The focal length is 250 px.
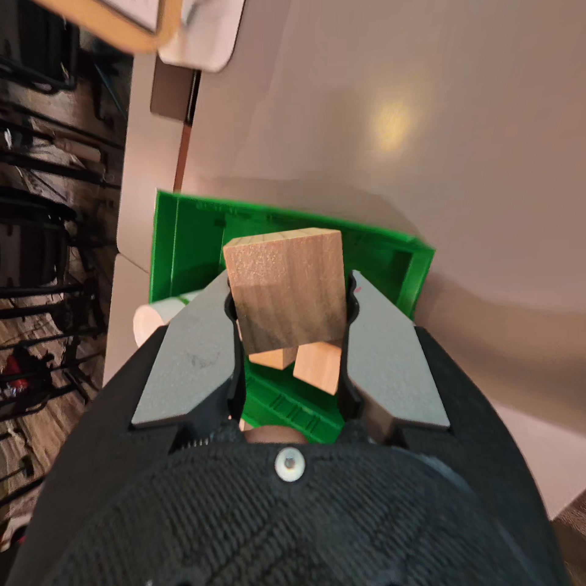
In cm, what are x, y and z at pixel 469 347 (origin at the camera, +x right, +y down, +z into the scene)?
(17.1, 5.3, 23.9)

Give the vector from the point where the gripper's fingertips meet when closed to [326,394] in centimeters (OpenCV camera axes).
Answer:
(4.3, 14.3, 16.1)

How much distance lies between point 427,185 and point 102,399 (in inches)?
11.17

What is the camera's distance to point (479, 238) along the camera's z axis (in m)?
0.224

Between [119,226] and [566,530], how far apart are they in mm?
1622

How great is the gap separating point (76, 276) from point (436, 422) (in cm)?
304.3

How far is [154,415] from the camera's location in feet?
0.203

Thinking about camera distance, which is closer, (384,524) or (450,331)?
(384,524)

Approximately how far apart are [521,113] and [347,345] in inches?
10.33

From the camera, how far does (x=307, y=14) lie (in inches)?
10.73

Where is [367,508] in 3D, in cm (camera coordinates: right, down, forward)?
(1.3, 3.9, 4.4)

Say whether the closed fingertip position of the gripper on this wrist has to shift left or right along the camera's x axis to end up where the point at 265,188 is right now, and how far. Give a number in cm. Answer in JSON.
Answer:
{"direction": "left", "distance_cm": 3.7}

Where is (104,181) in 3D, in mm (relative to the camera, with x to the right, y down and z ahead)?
(-1436, -850, 1873)

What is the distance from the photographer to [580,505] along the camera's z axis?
2.679 feet

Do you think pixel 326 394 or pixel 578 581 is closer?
pixel 326 394

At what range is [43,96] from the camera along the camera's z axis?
2.141 meters

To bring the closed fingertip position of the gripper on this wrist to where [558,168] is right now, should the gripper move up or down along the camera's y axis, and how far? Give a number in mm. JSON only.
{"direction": "up", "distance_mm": 84}

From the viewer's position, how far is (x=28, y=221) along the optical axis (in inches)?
56.11

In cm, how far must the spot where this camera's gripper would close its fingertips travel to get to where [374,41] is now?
26.6

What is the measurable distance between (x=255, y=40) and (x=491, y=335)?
431 mm

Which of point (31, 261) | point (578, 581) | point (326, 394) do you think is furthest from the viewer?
point (31, 261)

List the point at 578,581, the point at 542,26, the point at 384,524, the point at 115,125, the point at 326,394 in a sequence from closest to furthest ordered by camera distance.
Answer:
the point at 384,524, the point at 542,26, the point at 326,394, the point at 578,581, the point at 115,125

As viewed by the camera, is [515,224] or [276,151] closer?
[515,224]

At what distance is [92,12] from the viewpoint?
0.682 ft

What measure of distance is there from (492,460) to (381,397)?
0.025 m

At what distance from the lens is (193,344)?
8.3cm

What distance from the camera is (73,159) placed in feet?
6.616
